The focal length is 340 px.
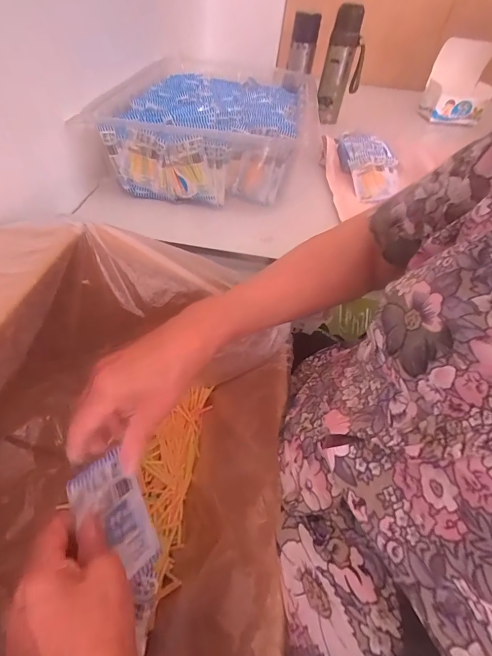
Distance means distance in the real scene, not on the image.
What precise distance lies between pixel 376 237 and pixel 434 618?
9.90 inches

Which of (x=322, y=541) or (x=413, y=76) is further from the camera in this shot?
(x=413, y=76)

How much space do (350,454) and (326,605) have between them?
0.301ft

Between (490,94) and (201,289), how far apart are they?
109.9 centimetres

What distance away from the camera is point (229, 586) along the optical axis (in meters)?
0.281

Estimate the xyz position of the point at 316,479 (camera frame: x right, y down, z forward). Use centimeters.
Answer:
(4.8, 10.3, 26.0)

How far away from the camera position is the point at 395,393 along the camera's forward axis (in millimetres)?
234

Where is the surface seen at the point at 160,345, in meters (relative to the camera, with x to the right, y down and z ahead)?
(-0.069, 0.012, 0.271)

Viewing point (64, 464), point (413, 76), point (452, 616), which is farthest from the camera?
point (413, 76)

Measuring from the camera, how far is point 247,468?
1.120 feet

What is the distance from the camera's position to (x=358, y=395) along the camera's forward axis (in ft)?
0.877

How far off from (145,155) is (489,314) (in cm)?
48.3

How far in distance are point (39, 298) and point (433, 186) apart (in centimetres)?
33.1

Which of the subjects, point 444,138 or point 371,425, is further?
point 444,138

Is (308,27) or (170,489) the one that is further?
(308,27)

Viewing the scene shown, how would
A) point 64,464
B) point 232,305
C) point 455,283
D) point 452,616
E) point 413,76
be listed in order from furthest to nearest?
point 413,76 > point 64,464 > point 232,305 > point 455,283 > point 452,616

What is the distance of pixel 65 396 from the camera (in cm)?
46.5

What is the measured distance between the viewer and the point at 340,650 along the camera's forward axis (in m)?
0.227

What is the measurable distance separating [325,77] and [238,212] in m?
0.552

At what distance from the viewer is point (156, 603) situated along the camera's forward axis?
1.290 ft

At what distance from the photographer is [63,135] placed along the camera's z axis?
1.486 ft

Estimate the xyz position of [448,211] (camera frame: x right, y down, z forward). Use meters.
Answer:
(0.147, -0.088, 0.253)

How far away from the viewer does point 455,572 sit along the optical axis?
0.526 ft
